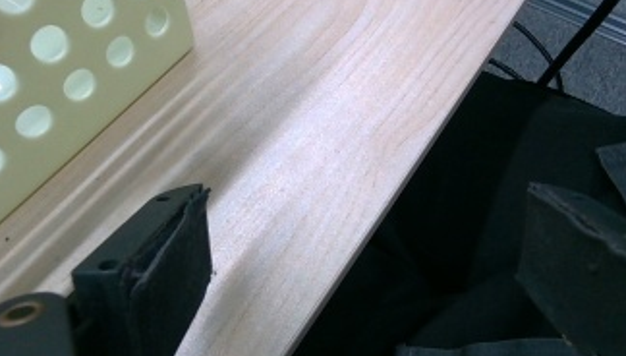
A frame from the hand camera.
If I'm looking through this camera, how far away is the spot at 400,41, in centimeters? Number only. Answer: 15.8
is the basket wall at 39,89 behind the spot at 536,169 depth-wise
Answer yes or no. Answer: no
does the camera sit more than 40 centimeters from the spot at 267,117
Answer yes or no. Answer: no
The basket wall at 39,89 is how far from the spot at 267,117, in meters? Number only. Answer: 0.063
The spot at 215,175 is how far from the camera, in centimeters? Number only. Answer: 13.1
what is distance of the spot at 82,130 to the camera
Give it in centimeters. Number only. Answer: 13.0
